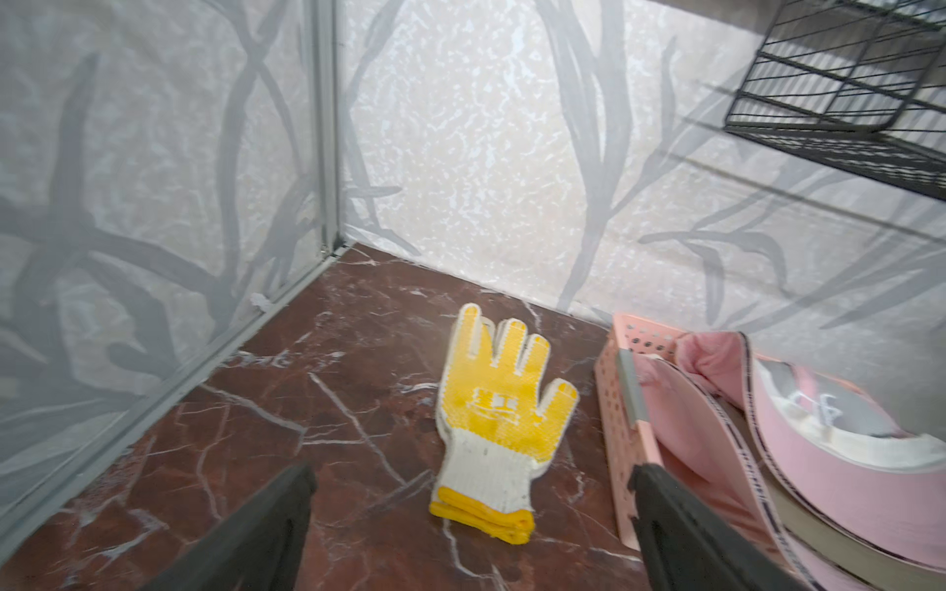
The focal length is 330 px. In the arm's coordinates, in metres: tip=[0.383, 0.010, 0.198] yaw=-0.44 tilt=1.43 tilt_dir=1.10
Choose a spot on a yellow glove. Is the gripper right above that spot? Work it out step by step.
Yellow glove: pixel (503, 405)
Where the gripper would land: below the image
Error right in the image ~ 0.073 m
Error up in the image ~ 0.162 m
Image right, in the arm's axes = (cos(yaw), sin(yaw)) = (cos(-0.44), sin(-0.44)) = (0.905, -0.426)
Image up, in the arm's axes = (-sin(yaw), cos(yaw)) = (0.426, 0.905)
Move = error right * image right + error up * image up = 0.073 * (0.905, -0.426) + 0.162 * (0.426, 0.905) = (0.135, 0.116) m
Target = tip + move = (0.383, 0.010) + (0.135, 0.116) = (0.518, 0.126) m
Distance to move = sqrt(0.135**2 + 0.116**2) = 0.178 m
Lined up (within 0.02 m)? 0.178 >= 0.02, so no
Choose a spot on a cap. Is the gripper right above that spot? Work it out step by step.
Cap: pixel (828, 471)
Where the gripper would land: below the image
Error right in the image ~ 0.317 m
Error up in the image ~ 0.092 m
Image right, in the arm's axes = (cos(yaw), sin(yaw)) = (cos(-0.44), sin(-0.44)) = (0.905, -0.426)
Image up, in the arm's axes = (-sin(yaw), cos(yaw)) = (0.426, 0.905)
Move = error right * image right + error up * image up = 0.317 * (0.905, -0.426) + 0.092 * (0.426, 0.905) = (0.326, -0.052) m
Target = tip + move = (0.383, 0.010) + (0.326, -0.052) = (0.709, -0.042) m
Distance to move = sqrt(0.326**2 + (-0.052)**2) = 0.330 m
Lined up (within 0.02 m)? 0.330 >= 0.02, so no
